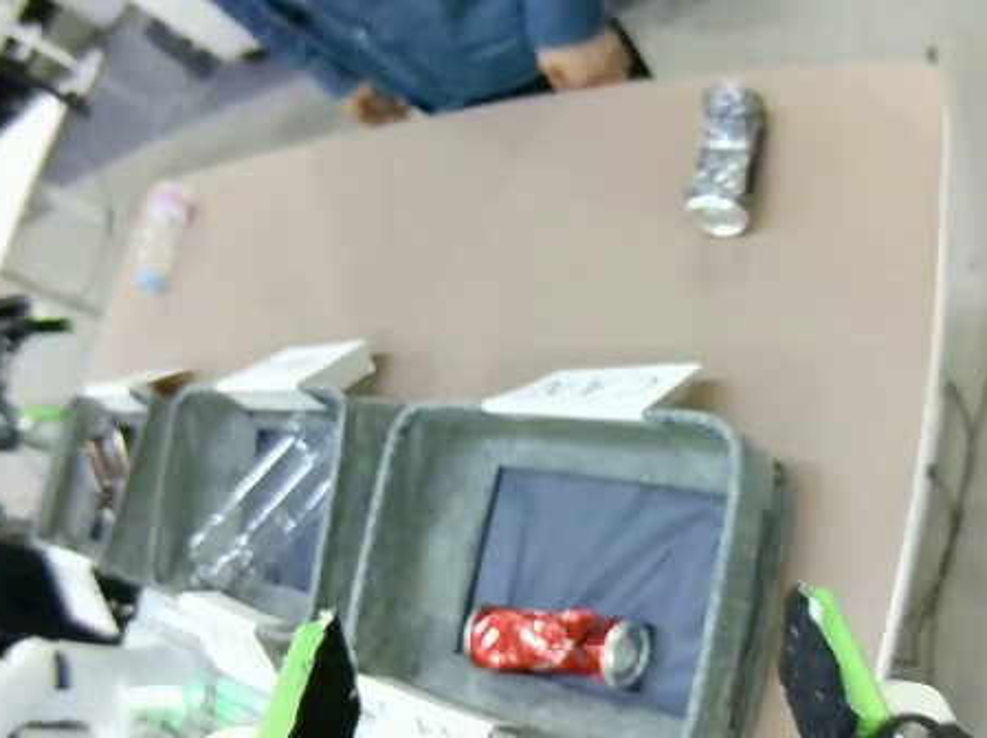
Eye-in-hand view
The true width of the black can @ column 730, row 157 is 43 mm.
